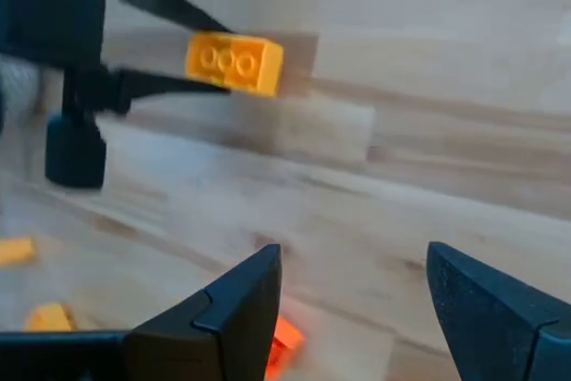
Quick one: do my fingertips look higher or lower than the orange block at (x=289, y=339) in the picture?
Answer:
The fingertips are higher in the picture.
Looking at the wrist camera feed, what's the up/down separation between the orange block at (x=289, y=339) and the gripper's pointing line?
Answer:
4.7 in down in the tool frame.
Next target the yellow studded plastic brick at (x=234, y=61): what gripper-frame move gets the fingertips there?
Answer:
2.6 in left, 2.3 in up and 5.5 in forward.
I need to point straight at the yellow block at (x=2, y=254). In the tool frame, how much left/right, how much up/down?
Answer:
You'd move 13.4 in left and 4.9 in down.
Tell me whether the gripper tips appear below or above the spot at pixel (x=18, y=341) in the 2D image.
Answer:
The gripper tips appear above the spot at pixel (x=18, y=341) in the 2D image.
